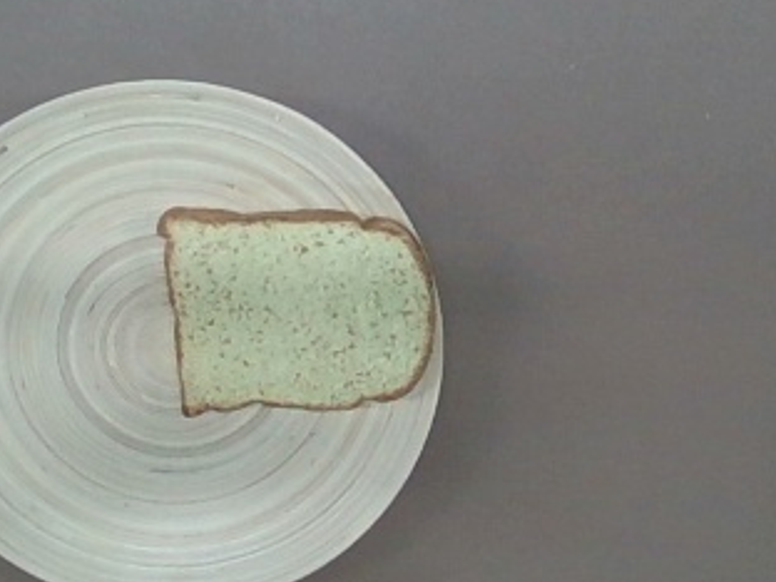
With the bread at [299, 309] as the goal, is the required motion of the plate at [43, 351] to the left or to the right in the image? right
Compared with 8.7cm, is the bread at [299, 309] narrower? no
